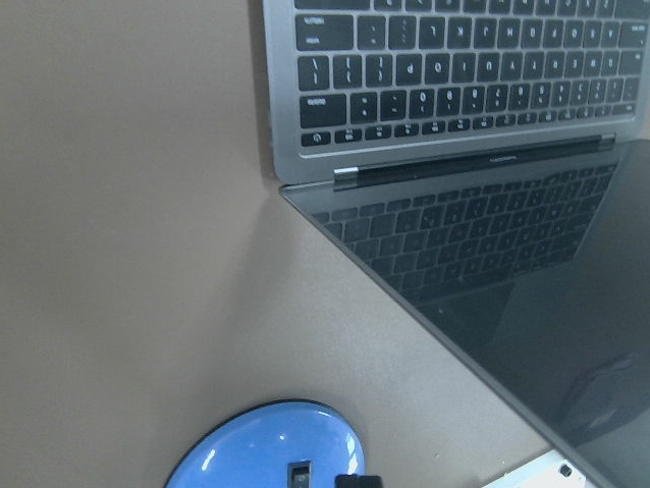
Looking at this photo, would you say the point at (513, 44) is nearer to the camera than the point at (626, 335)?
no
